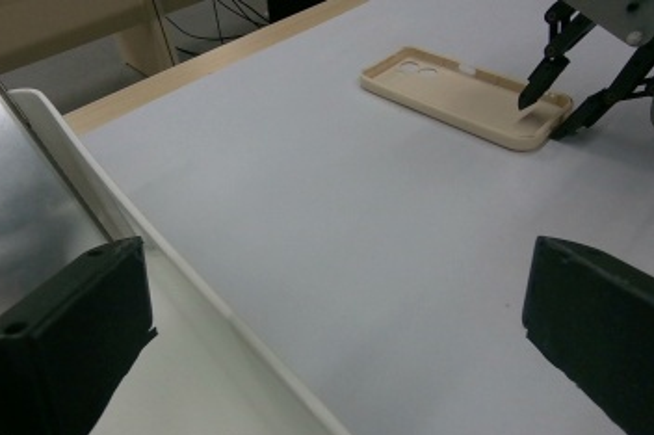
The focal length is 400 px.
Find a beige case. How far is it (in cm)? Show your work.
Location: (459, 88)
Edges: (369, 68), (555, 127)
Size in the image = sqrt((555 - 369)**2 + (127 - 68)**2) = 195 px
Actual size ~ 17.3 cm
Distance from the camera = focal length * actual size / size in the image = 400 * 17.3 / 195 = 35.5 cm
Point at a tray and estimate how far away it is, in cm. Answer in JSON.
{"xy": [97, 175], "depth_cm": 17.2}
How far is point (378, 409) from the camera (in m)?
0.185
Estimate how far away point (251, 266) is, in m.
0.249
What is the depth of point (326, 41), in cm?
46.0
